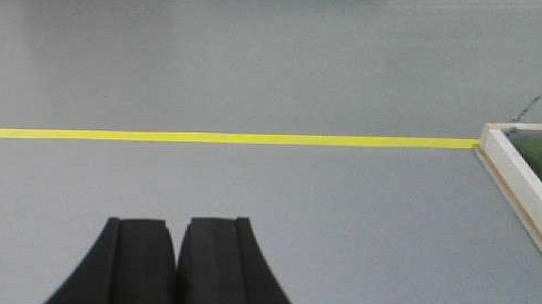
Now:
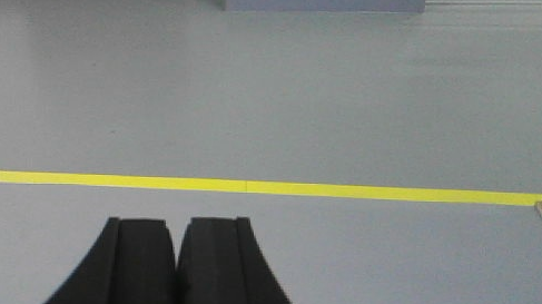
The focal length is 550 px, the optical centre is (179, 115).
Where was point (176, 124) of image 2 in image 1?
[163, 89]
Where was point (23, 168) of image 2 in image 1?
[27, 126]
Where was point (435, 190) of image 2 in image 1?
[388, 137]
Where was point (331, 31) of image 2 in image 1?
[304, 11]
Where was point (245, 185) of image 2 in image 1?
[223, 136]
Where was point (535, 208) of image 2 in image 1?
[473, 150]
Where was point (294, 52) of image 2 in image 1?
[270, 29]
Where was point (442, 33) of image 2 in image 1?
[405, 12]
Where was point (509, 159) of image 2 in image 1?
[455, 112]
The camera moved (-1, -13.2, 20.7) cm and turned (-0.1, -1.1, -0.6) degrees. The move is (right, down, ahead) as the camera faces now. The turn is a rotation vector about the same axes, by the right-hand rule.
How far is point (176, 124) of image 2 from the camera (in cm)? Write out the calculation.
In image 1: (163, 89)
Lens distortion: small
Without the rotation = (163, 89) rotated by (0.1, 1.1, 0.6) degrees = (174, 88)
Disparity in y = 88 − 124 = -36 px
Pixels from centre = 88 − 115 = -27 px
Depth = (focal length × move down − pixels from centre × move ahead) / disparity = (550 × (-13.2) − (-27) × 20.7) / (-36) = (-7260 − (-558.9)) / (-36) = -6701.1 / (-36) = 186.1 cm
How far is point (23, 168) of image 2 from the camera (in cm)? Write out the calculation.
In image 1: (27, 126)
Lens distortion: small
Without the rotation = (27, 126) rotated by (0.1, 1.1, 0.6) degrees = (38, 123)
Disparity in y = 123 − 168 = -45 px
Pixels from centre = 123 − 115 = 8 px
Depth = (focal length × move down − pixels from centre × move ahead) / disparity = (550 × (-13.2) − 8 × 20.7) / (-45) = (-7260 − 165.6) / (-45) = -7425.6 / (-45) = 165.0 cm
